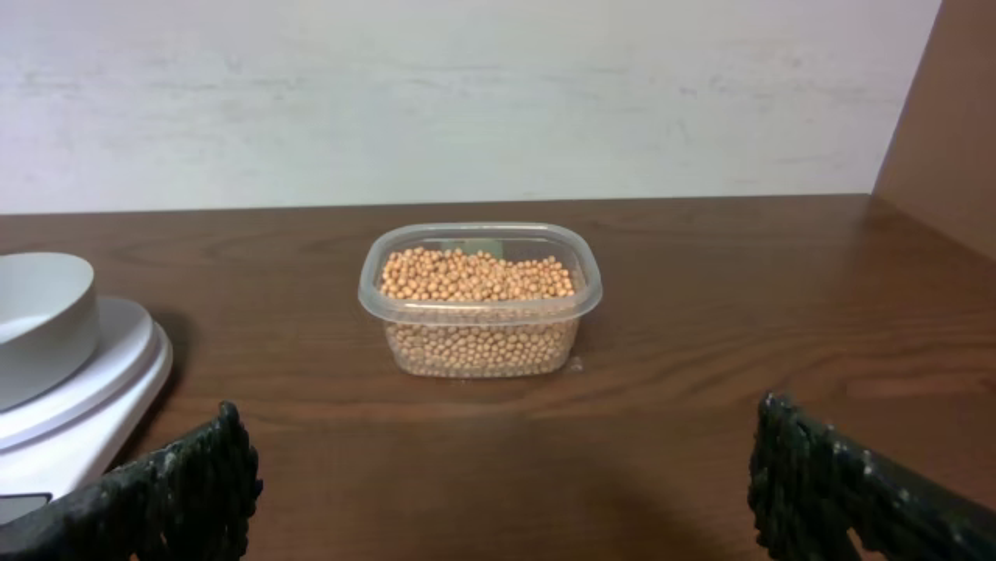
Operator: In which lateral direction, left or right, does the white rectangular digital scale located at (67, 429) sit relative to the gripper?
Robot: left
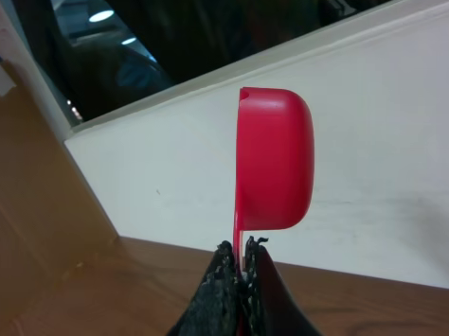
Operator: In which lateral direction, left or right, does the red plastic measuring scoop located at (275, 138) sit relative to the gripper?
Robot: right
